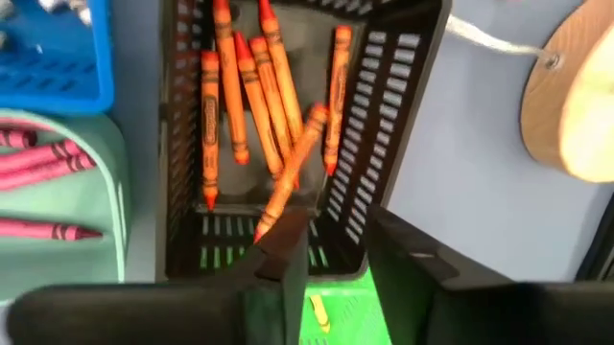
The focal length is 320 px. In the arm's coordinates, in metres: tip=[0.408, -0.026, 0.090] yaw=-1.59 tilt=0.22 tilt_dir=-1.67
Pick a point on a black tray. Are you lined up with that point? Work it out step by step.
Black tray: pixel (384, 105)
Spot straight below the gripper: (294, 152)
Gap right in the picture ≈ 0.043 m
Gap up in the picture ≈ 0.030 m
Picture right, in the arm's axes = (cos(yaw), sin(yaw)) = (cos(-1.59), sin(-1.59)) = (-0.019, -1.000)
Picture up, in the arm's axes = (-sin(yaw), cos(yaw)) = (1.000, -0.019)
Move = gap right × picture right + gap up × picture up = 0.043 × (-0.019, -1.000) + 0.030 × (1.000, -0.019) = (0.029, -0.044) m
Goal = tip + move = (0.408, -0.026) + (0.029, -0.044) = (0.437, -0.070) m
Distance to move = √(0.029² + (-0.044)²) = 0.053 m
Lined up (within 0.02 m)? 0.053 ≥ 0.02, so no
